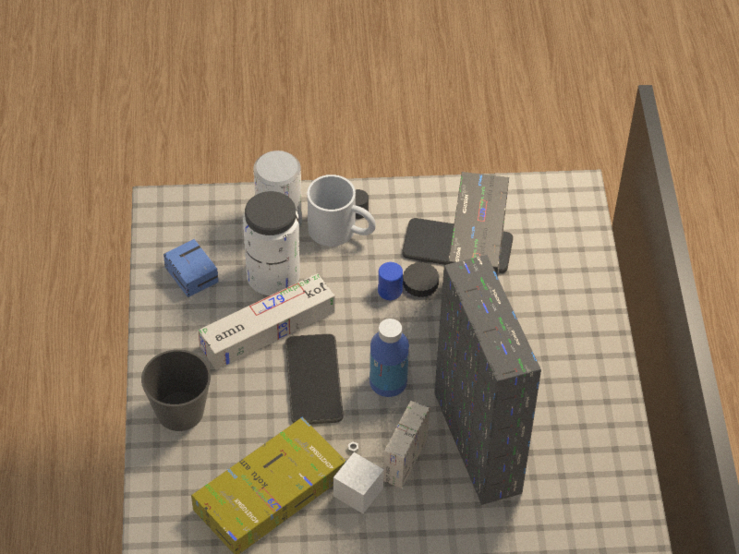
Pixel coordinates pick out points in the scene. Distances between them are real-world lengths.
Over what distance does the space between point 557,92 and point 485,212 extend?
1.320 m

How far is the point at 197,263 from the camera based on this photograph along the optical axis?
2.522 meters

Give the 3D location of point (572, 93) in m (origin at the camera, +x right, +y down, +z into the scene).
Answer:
(0.407, -0.368, 3.613)

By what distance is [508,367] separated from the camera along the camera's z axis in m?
2.116

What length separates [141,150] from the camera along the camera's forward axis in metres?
3.504

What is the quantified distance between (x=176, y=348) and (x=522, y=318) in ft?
1.578

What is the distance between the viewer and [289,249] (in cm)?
245.7

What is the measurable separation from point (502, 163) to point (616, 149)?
230 mm

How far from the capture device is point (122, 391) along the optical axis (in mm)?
3154

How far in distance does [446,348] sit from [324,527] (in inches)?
10.90

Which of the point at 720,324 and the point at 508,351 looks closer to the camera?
the point at 508,351

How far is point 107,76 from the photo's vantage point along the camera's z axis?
3626 mm

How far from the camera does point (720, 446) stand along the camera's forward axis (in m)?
2.188

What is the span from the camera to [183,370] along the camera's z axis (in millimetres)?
2395

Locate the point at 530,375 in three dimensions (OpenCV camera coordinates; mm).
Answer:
(190, 116, 2117)

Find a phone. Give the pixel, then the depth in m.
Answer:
[314, 379], 2.433 m

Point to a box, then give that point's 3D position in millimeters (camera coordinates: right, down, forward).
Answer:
(190, 268), at (-250, -12, 2517)

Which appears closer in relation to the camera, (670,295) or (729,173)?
(670,295)

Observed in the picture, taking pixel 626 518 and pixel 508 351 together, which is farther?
pixel 626 518
